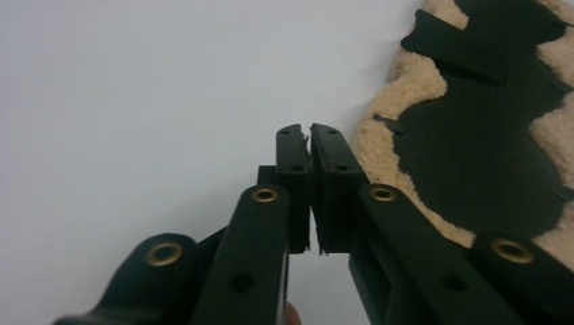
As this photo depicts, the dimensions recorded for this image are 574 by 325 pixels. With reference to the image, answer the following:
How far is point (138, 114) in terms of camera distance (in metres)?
0.19

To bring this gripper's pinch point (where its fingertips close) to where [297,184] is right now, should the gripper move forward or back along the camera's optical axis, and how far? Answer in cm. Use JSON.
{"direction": "back", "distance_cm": 2.3}

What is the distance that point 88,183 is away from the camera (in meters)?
0.16

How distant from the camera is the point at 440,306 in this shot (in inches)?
1.83

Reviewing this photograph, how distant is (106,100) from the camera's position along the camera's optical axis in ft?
0.64

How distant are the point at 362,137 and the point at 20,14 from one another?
11.20 inches

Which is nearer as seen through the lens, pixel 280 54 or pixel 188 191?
pixel 188 191

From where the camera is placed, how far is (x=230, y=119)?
19.6cm

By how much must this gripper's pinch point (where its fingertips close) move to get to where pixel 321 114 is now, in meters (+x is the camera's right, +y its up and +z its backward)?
(0.019, 0.029, -0.098)

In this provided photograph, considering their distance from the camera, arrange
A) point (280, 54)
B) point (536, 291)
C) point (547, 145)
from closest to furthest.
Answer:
point (536, 291) → point (547, 145) → point (280, 54)

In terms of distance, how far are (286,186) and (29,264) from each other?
0.454 feet

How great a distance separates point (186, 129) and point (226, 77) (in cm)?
5.4

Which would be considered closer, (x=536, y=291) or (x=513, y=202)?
(x=536, y=291)

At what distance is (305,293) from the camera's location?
0.14 metres

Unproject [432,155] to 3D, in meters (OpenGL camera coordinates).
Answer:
(0.079, 0.004, -0.159)

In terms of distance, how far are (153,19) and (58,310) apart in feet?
0.72

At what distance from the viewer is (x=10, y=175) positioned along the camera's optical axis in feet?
0.53

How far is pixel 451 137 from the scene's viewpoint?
16.7 centimetres

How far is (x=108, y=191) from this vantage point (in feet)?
0.53

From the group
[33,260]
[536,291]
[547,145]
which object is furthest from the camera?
[547,145]

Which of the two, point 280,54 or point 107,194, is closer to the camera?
point 107,194

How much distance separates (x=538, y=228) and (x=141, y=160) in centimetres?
21.2

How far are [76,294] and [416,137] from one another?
18.7cm

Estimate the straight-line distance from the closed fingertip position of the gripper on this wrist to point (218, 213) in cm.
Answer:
7.4

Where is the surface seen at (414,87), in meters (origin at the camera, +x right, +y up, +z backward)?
(0.081, 0.048, -0.185)

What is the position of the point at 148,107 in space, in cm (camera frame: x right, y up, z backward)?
(-9.3, 3.7, -19.5)

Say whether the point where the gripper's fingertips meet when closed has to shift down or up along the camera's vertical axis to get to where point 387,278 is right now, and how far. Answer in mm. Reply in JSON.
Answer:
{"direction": "down", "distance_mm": 29}
